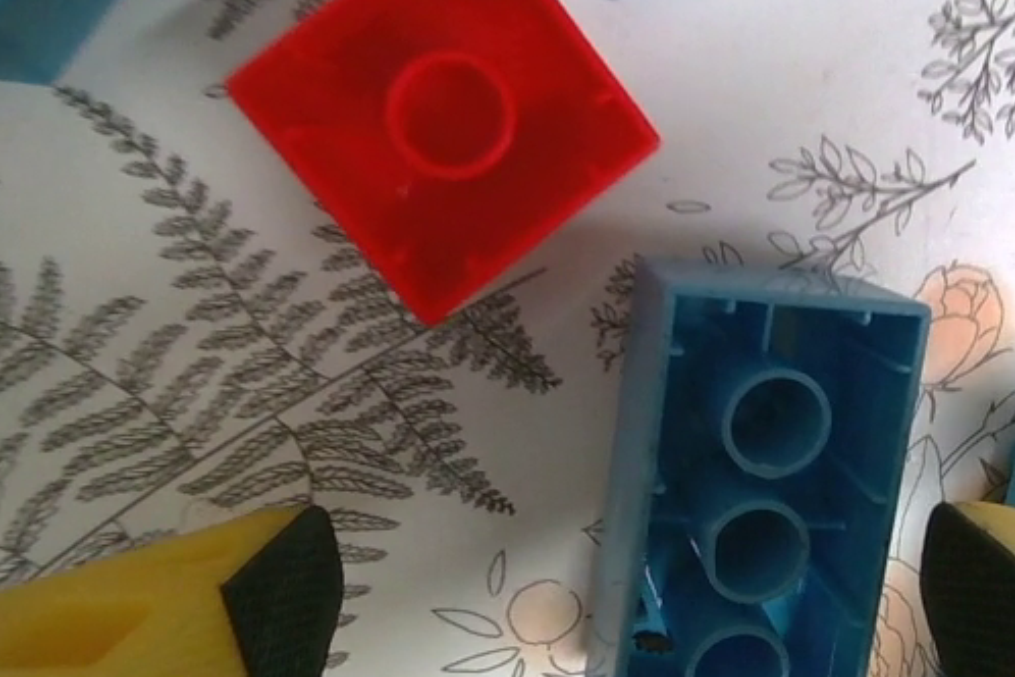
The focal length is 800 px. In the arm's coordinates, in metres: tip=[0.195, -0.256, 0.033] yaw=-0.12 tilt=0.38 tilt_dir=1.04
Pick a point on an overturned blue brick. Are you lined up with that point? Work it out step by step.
Overturned blue brick: pixel (761, 516)
Going straight down, the gripper lands at: (629, 542)
Error right in the picture ~ 0.017 m
Error up in the picture ~ 0.000 m
Picture right, in the arm's axes = (cos(yaw), sin(yaw)) = (cos(-0.12), sin(-0.12)) = (0.993, -0.120)
Picture up, in the arm's axes = (-sin(yaw), cos(yaw)) = (0.120, 0.993)
Move = error right * picture right + error up * picture up = 0.017 * (0.993, -0.120) + 0.000 * (0.120, 0.993) = (0.017, -0.002) m
Target = tip + move = (0.195, -0.256) + (0.017, -0.002) = (0.212, -0.258) m
Distance to move = sqrt(0.017**2 + (-0.002)**2) = 0.017 m
Lined up (within 0.02 m)? 0.017 < 0.02, so yes
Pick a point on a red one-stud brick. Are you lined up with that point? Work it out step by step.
Red one-stud brick: pixel (445, 109)
Going straight down, the gripper lands at: (629, 542)
Error right in the picture ~ -0.019 m
Error up in the picture ~ 0.051 m
Picture right, in the arm's axes = (cos(yaw), sin(yaw)) = (cos(-0.12), sin(-0.12)) = (0.993, -0.120)
Picture up, in the arm's axes = (-sin(yaw), cos(yaw)) = (0.120, 0.993)
Move = error right * picture right + error up * picture up = -0.019 * (0.993, -0.120) + 0.051 * (0.120, 0.993) = (-0.013, 0.053) m
Target = tip + move = (0.195, -0.256) + (-0.013, 0.053) = (0.182, -0.203) m
Distance to move = sqrt((-0.013)**2 + 0.053**2) = 0.055 m
Lined up (within 0.02 m)? 0.055 >= 0.02, so no
